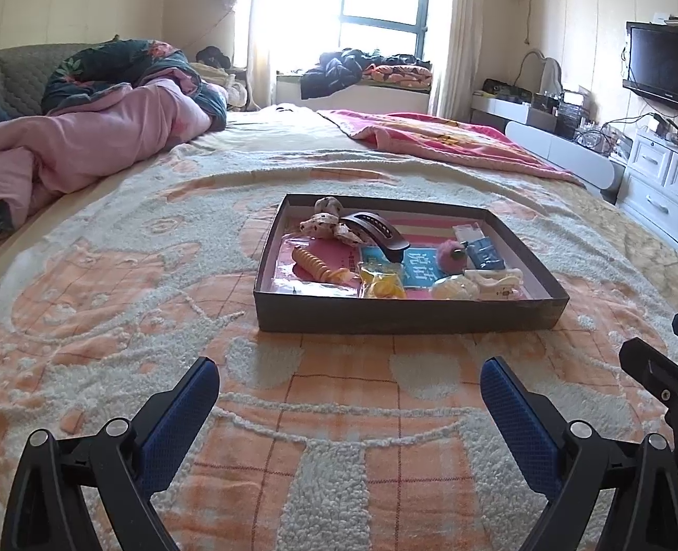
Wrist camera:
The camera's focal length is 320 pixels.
[INFO] point x=456, y=21 camera range: 200.9 centimetres
[INFO] farther object (point x=199, y=72 | point x=253, y=446): Point x=199, y=72
[INFO] point x=448, y=381 depth from viewpoint: 22.3 centimetres
[INFO] point x=441, y=252 depth (from camera): 34.4 centimetres
[INFO] distance camera to point x=567, y=184: 83.0 centimetres
[INFO] point x=438, y=149 distance to camera: 81.7 centimetres
[INFO] distance from point x=253, y=446 to point x=441, y=252: 27.3 centimetres
